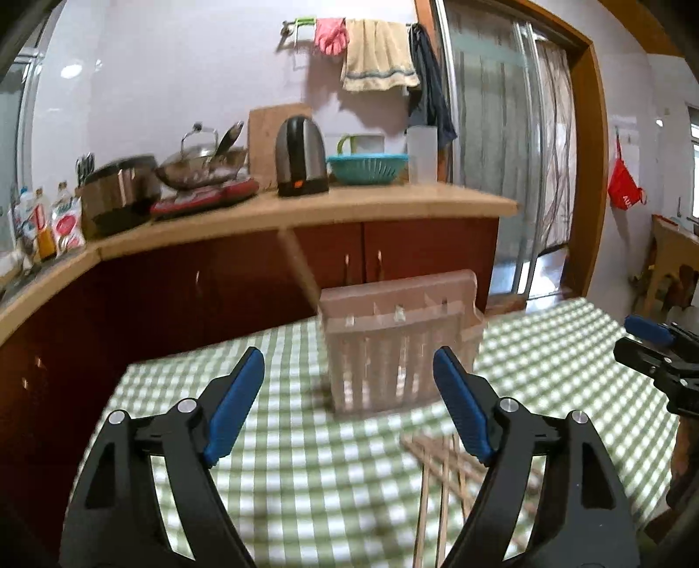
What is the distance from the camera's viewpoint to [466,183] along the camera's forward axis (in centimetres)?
136.4

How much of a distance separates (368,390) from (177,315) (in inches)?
23.01

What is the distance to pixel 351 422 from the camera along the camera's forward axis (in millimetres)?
289

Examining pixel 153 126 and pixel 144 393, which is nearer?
pixel 144 393

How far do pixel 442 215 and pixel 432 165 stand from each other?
39.0 centimetres

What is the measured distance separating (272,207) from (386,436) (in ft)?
1.661

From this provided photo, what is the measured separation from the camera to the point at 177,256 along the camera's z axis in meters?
0.545

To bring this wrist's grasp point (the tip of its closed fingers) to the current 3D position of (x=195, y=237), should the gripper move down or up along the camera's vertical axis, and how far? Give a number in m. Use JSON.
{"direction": "up", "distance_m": 0.134}

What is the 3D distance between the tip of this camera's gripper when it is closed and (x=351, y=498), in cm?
18.6

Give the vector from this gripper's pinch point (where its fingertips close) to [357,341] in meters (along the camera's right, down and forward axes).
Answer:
(0.007, 0.018, 0.104)

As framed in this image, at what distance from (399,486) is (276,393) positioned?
201mm

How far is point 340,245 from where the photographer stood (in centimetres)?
59.0

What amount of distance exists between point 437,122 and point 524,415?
43.70 inches

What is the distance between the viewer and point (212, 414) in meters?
0.071

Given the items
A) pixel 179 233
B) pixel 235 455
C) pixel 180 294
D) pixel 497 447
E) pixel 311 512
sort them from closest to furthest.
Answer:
pixel 497 447, pixel 311 512, pixel 235 455, pixel 179 233, pixel 180 294

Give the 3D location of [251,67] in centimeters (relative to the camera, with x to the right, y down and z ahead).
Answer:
(-40.2, -88.2, 79.3)

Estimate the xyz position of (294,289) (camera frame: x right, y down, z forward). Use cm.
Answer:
(-12.9, 1.6, 61.9)

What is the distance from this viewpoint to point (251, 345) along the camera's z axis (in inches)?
17.68

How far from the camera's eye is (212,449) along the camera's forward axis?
0.061 meters

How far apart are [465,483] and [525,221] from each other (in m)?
1.673

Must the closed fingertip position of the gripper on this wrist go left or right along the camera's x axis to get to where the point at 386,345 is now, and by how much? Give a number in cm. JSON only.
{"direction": "right", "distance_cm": 3.4}

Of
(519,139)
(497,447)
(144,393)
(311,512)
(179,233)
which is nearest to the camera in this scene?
(497,447)

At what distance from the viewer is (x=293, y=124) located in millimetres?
573

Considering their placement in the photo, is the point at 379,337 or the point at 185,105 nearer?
the point at 379,337

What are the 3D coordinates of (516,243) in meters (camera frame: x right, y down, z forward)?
(1.079, -0.253, 1.500)

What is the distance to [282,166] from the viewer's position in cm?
64.8

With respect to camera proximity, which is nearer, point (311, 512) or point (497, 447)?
point (497, 447)
